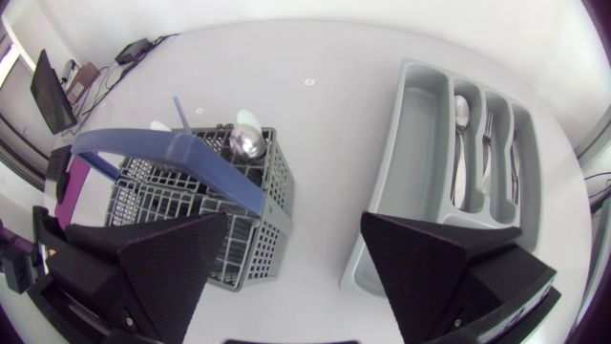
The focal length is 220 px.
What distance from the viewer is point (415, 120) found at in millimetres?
309

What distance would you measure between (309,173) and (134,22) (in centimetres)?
116.8

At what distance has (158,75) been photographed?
0.565 metres

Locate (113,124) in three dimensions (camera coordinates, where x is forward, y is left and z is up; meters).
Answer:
(0.509, 0.595, 0.118)

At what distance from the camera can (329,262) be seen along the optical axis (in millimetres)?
244

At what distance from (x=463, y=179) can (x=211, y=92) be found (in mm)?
505

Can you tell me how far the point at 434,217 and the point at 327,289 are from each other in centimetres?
15.2

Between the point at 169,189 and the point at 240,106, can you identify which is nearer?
the point at 169,189

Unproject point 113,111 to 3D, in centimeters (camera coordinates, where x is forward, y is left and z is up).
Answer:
(55.5, 65.7, 17.8)

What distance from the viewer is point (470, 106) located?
0.280m

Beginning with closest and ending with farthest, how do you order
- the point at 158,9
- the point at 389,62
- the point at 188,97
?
1. the point at 389,62
2. the point at 188,97
3. the point at 158,9

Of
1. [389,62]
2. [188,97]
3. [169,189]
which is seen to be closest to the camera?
[169,189]

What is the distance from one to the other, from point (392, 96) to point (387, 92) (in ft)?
0.049

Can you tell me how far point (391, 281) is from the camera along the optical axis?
6.7cm

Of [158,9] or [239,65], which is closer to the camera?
[239,65]

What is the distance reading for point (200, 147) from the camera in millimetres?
102

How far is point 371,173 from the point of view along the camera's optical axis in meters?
0.288

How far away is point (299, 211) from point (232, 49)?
1.566 feet

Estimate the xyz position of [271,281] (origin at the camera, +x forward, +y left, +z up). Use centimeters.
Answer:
(23.0, 3.0, -14.4)

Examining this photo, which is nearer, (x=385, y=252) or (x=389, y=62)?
(x=385, y=252)

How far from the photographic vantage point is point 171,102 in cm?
46.3

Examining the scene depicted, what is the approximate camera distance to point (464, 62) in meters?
0.359

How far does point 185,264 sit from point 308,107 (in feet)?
1.091
